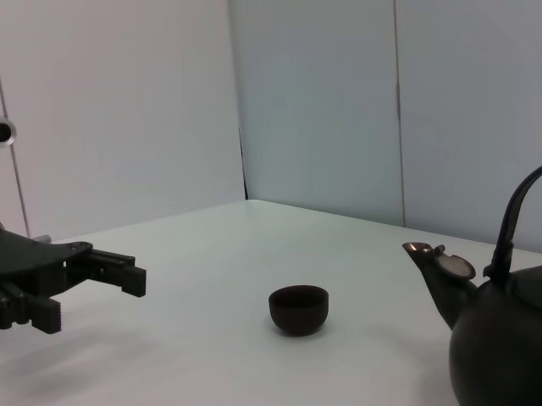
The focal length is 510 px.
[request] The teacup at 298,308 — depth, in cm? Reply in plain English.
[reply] I'd estimate 45.5 centimetres.
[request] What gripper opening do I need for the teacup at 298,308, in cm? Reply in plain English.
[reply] My estimate is 4.9 centimetres.
